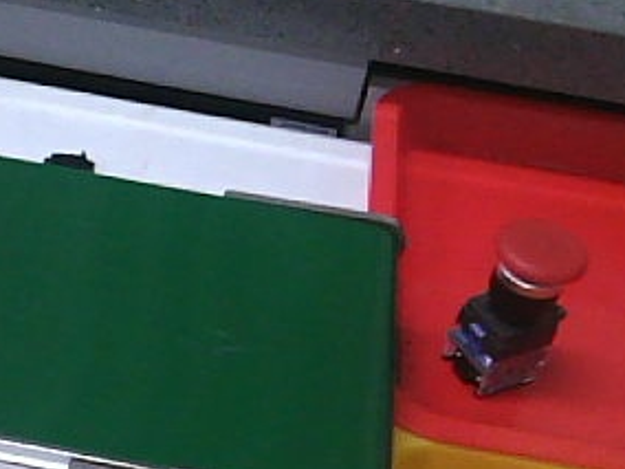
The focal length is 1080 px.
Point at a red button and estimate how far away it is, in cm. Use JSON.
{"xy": [540, 249], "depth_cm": 44.6}
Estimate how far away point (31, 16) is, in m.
0.604
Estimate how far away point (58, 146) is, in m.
0.591
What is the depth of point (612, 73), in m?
0.552
